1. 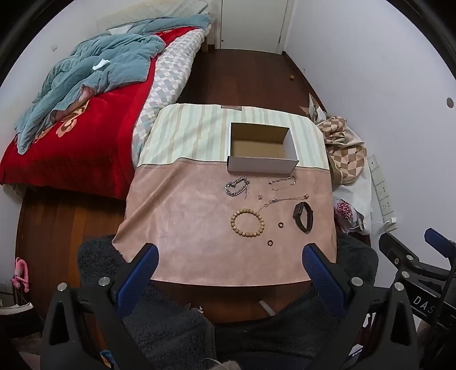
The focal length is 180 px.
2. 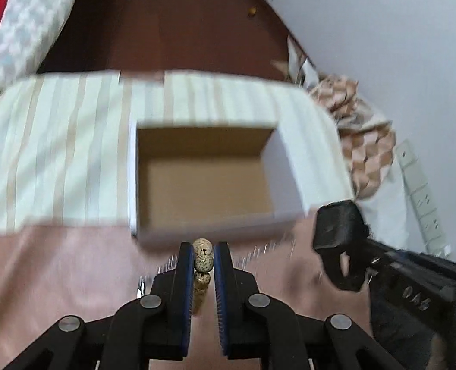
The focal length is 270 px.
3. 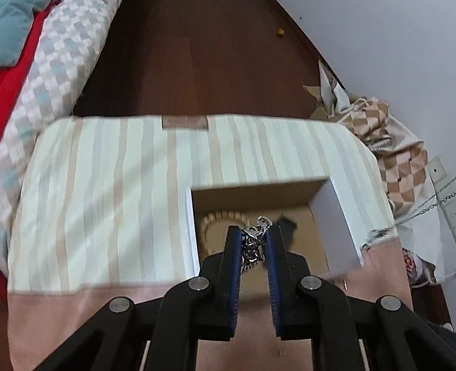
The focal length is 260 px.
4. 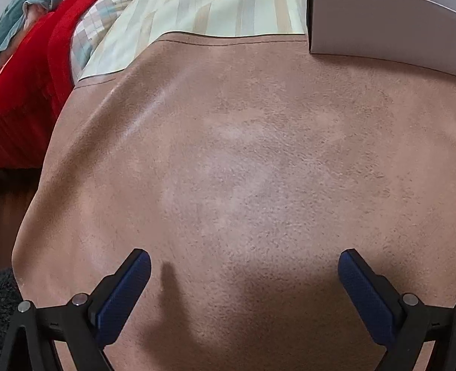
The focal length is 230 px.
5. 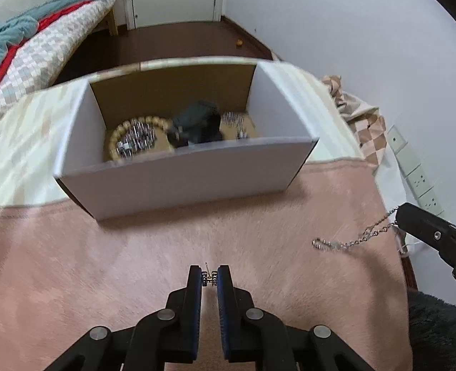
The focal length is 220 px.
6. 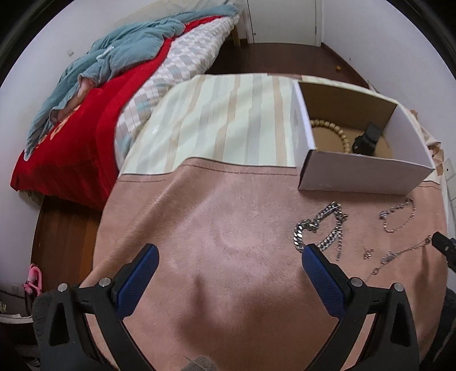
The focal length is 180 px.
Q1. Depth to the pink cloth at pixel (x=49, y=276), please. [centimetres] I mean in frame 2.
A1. 23.3cm from the camera.

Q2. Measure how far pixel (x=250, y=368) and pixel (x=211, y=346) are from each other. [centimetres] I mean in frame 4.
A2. Somewhere around 2.6cm.

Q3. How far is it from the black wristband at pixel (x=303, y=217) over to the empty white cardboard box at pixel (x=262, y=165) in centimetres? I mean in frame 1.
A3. Close to 17.4cm.

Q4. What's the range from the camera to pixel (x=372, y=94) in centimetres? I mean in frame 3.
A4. Roughly 96.9cm from the viewpoint.

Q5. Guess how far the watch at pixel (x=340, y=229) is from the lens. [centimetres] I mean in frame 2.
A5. 17.7cm from the camera.

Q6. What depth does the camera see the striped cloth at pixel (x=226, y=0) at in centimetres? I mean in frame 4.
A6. Its depth is about 18.9cm.

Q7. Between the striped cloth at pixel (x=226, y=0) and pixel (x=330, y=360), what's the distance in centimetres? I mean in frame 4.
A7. My estimate is 31.9cm.

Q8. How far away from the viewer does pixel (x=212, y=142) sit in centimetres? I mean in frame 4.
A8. I'd estimate 14.7cm.

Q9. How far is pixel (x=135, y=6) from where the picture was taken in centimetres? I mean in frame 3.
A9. 147.9cm, roughly.

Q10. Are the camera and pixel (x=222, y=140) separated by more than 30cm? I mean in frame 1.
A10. yes

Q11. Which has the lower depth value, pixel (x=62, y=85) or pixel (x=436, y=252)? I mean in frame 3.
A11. Pixel (x=62, y=85), it seems.

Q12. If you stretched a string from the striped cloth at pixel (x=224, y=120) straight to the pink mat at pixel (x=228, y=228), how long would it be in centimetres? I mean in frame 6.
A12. They're about 16.0cm apart.

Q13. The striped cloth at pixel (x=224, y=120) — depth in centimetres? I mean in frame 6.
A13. 24.7cm, roughly.

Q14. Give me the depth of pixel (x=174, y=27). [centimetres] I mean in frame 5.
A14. 161.8cm, roughly.

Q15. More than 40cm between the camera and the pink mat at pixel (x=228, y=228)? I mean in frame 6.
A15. no

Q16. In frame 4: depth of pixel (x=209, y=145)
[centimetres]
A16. Depth: 14.7cm.

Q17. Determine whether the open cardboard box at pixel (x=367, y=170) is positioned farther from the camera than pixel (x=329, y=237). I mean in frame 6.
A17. no

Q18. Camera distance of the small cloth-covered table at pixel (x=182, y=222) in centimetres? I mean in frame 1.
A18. Estimated at 40.7cm.

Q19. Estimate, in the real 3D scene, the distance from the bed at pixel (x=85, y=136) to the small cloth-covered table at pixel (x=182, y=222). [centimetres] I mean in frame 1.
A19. My estimate is 48.3cm.

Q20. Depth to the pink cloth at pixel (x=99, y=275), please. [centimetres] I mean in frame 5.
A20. Its depth is about 14.0cm.

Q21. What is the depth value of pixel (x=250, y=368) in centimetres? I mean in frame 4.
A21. 10.1cm, roughly.

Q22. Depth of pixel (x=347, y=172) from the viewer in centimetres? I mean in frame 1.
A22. The depth is 76.1cm.

